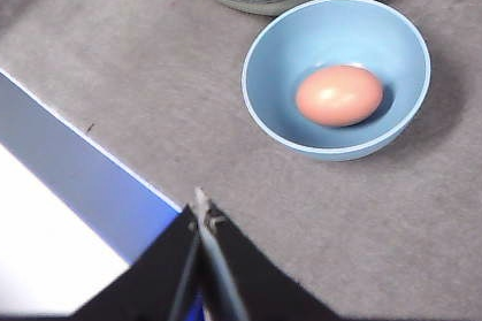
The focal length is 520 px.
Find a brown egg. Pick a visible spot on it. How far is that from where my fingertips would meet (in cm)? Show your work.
Where the fingertips would meet: at (202, 215), depth ≈ 13.4 cm
Brown egg: at (339, 96), depth ≈ 35.5 cm
Ahead = object depth - fingertip depth = 35.5 - 13.4 = 22.1 cm
Right of the fingertips ≈ 9.4 cm
Down from the fingertips ≈ -3.9 cm
Straight-line distance = sqrt(ahead^2 + right^2 + down^2) = sqrt(22.1^2 + 9.4^2 + (-3.9)^2) = 24.3 cm
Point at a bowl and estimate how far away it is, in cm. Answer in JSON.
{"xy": [274, 89], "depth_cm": 38.5}
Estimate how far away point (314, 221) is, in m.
0.36
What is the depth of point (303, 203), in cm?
36.4
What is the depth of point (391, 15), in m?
0.35
